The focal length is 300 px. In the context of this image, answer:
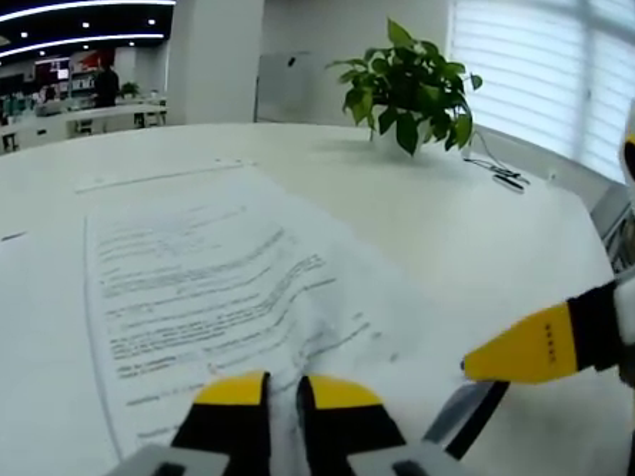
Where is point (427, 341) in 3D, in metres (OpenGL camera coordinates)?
(0.061, -0.056, -0.149)

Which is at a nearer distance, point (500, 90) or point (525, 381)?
point (525, 381)

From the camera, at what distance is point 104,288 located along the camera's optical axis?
0.475 ft

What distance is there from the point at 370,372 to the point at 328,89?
3.104 meters

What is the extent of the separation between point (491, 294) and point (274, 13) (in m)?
4.252

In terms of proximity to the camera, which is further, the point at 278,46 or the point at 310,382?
the point at 278,46

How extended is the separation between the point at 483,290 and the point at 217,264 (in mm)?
212

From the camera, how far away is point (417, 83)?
2.077 feet

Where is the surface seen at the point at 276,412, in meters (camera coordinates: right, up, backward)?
(-0.015, -0.069, -0.103)

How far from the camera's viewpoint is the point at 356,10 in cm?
237.3

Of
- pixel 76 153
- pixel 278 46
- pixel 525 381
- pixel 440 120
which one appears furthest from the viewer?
pixel 278 46

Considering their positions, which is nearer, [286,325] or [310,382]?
[310,382]

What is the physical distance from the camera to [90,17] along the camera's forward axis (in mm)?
3272

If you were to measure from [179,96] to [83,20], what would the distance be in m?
4.375

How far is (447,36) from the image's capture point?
1868 millimetres

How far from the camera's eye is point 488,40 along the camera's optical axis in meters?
1.649

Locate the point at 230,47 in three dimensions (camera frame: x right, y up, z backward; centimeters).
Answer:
(-76.0, 177.4, -229.1)

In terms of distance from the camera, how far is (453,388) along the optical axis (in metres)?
0.121

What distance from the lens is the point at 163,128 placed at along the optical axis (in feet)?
2.629

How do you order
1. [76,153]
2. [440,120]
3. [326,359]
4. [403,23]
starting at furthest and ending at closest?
[403,23]
[440,120]
[76,153]
[326,359]

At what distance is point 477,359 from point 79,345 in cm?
18.5

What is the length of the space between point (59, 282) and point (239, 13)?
9.781ft

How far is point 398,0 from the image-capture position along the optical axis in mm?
2042
